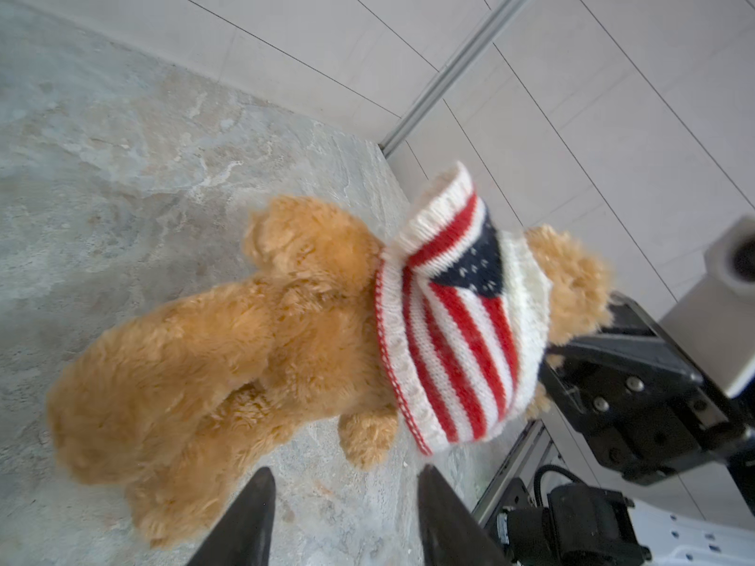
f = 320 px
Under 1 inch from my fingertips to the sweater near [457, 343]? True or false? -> False
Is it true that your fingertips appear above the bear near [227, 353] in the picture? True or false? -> False
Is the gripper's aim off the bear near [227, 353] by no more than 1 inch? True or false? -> False
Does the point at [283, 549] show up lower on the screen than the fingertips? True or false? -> True
